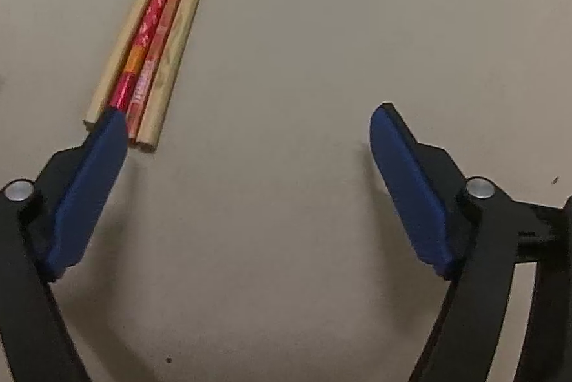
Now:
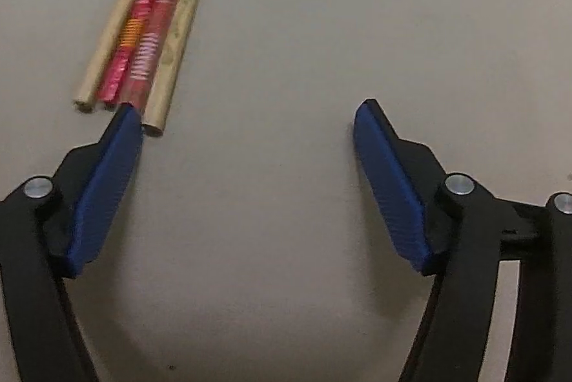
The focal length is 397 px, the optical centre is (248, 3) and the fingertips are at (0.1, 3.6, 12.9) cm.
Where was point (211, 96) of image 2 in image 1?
[201, 115]
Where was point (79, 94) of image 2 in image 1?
[88, 116]
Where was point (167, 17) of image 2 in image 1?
[162, 44]
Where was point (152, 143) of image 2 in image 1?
[146, 159]
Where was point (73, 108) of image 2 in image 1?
[83, 129]
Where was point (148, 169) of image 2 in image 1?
[142, 183]
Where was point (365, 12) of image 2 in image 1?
[350, 32]
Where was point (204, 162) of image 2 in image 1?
[194, 175]
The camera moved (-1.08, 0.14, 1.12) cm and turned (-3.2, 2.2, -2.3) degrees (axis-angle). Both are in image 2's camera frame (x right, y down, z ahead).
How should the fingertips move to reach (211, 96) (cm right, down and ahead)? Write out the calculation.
In image 1: (201, 115)
Lens distortion: small
Corrected for the turn = (201, 115) rotated by (3.2, -2.2, 2.3) degrees = (182, 90)
Disparity in x = 182 − 211 = -29 px
Pixels from centre = 182 − 248 = -66 px
Depth = (focal length × move right − pixels from centre × move ahead) ÷ disparity = (397 × (-1.08) − (-66) × 1.12) ÷ (-29) = (-428.76 − (-73.92)) ÷ (-29) = -354.84 ÷ (-29) = 12.2 cm
Right of the camera = (x − centre x) × depth ÷ focal length = (211 − 248) × 12.2 ÷ 397 = -1.1 cm
Down from the camera = (y − centre y) × depth ÷ focal length = (96 − 3) × 12.2 ÷ 397 = 2.9 cm
Offset = (right, down, depth) − fingertips = (-1.1, 2.9, 12.2) − (0.1, 3.6, 12.9) = (-1.2, -0.7, -0.7) cm
Between the fingers? yes
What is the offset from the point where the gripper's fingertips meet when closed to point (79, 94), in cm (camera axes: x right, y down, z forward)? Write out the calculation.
In image 1: (88, 116)
Lens distortion: too large to triangulate
Depth ≈ 12.7 cm
Right of the camera ≈ -5.9 cm
Down from the camera ≈ 3.2 cm
Offset = (right, down, depth) − fingertips = (-5.9, 3.2, 12.7) − (0.1, 3.6, 12.9) = (-6.0, -0.4, -0.2) cm
Between the fingers? no
